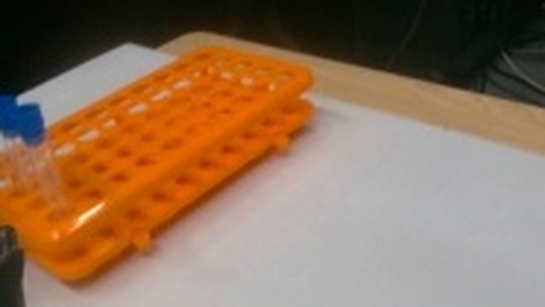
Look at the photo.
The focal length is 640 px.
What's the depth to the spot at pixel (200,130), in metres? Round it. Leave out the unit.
0.44
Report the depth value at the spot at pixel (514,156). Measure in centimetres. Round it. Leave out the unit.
44
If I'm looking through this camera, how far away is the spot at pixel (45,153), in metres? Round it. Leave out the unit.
0.35
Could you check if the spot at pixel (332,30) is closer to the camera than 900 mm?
no
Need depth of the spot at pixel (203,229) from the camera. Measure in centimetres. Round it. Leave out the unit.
42
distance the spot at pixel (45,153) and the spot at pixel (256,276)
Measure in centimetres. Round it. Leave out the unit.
14
